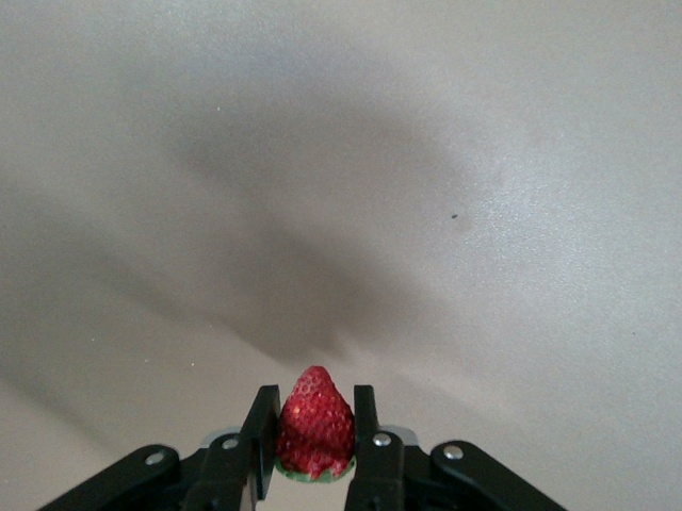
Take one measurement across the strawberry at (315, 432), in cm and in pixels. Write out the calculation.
Actual size ≈ 3.7 cm
Edges: (315, 366), (315, 479)
Apparent size = 479 - 366 = 113 px
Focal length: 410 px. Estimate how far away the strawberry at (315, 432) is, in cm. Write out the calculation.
Distance from the camera = focal length · actual size / apparent size = 410 · 3.7 / 113 = 13.4 cm
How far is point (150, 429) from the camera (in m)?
0.23
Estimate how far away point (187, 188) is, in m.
0.19
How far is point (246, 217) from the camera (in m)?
0.19
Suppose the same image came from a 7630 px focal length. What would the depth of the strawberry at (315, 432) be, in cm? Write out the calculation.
Distance from the camera = focal length · actual size / apparent size = 7630 · 3.7 / 113 = 249.8 cm
